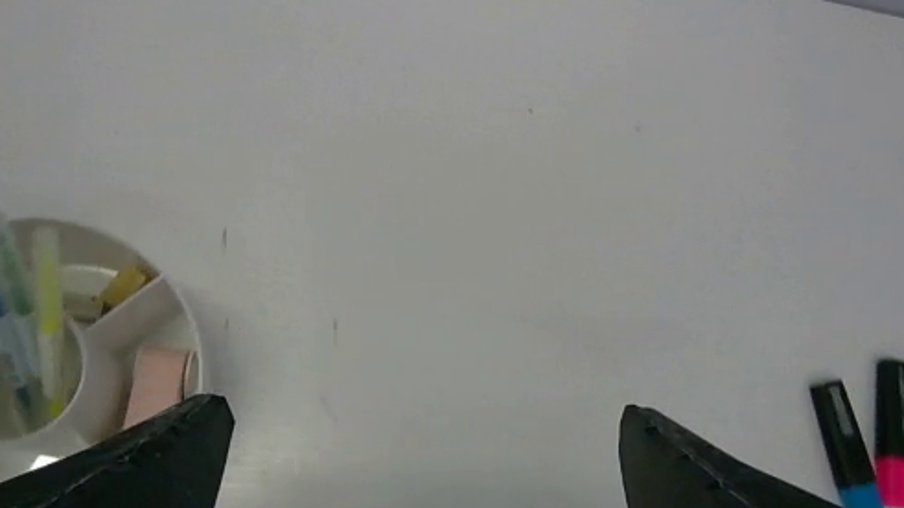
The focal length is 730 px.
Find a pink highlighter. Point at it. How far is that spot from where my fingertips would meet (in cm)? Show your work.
Where the fingertips would meet: pixel (419, 417), depth ≈ 14.9 cm
Pink highlighter: pixel (893, 374), depth ≈ 50.9 cm
Forward = object depth - fingertip depth = 50.9 - 14.9 = 36.0 cm
Right of the fingertips ≈ 32.2 cm
Down from the fingertips ≈ 1.1 cm
Straight-line distance = √(forward² + right² + down²) = √(36.0² + 32.2² + 1.1²) = 48.3 cm
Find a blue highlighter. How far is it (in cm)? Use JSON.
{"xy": [847, 457], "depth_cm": 48.3}
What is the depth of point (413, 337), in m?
0.451
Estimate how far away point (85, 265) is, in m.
0.337
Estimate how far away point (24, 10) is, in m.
0.442
